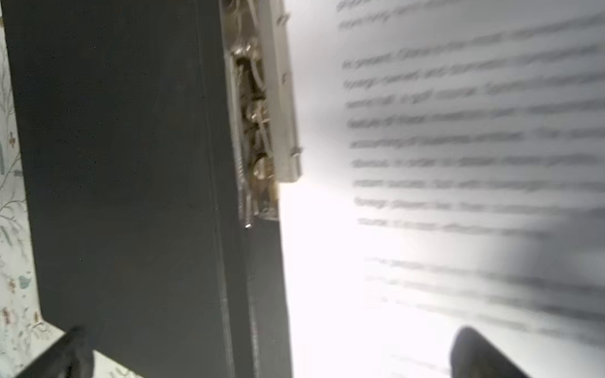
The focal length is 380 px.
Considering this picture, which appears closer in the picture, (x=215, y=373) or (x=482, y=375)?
(x=482, y=375)

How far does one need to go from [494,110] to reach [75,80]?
0.244 m

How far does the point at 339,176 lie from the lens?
144 millimetres

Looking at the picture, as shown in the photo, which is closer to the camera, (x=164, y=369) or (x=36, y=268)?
(x=164, y=369)

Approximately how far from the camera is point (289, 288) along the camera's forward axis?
168 mm

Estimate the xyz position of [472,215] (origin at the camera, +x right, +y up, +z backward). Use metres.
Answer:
(0.052, -0.007, -0.122)

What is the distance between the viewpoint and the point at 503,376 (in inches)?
3.42

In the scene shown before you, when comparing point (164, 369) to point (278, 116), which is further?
point (164, 369)

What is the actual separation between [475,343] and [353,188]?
0.061m

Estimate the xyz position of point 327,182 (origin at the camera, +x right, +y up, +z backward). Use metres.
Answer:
(0.009, 0.003, -0.147)

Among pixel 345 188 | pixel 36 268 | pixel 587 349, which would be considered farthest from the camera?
pixel 36 268

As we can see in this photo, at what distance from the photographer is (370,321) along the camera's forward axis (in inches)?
5.88

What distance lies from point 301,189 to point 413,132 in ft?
0.165

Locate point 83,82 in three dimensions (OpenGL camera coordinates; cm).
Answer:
(-14.3, 6.5, -22.8)

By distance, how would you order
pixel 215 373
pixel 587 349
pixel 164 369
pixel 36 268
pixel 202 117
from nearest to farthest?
1. pixel 587 349
2. pixel 202 117
3. pixel 215 373
4. pixel 164 369
5. pixel 36 268

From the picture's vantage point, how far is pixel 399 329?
0.144 metres

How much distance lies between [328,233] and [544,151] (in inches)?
2.98

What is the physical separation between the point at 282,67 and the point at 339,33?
0.026 metres

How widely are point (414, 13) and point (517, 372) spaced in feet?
0.306

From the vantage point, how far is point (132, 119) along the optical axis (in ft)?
0.673

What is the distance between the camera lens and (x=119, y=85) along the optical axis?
20.7cm

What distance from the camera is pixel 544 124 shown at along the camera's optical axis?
0.351ft

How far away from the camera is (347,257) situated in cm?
14.9
